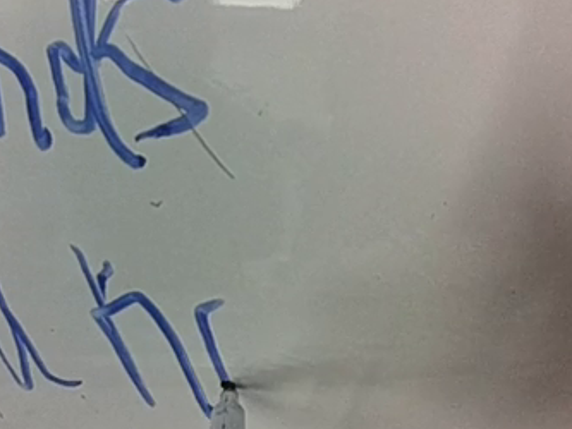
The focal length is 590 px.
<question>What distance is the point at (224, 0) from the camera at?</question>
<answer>10.2 cm</answer>
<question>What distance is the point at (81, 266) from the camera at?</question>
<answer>14.5 cm</answer>
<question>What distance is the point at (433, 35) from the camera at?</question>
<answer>9.6 cm</answer>
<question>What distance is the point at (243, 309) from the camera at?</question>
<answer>13.7 cm</answer>
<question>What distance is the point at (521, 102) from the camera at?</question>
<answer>9.8 cm</answer>
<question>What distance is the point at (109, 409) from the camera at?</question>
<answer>17.3 cm</answer>
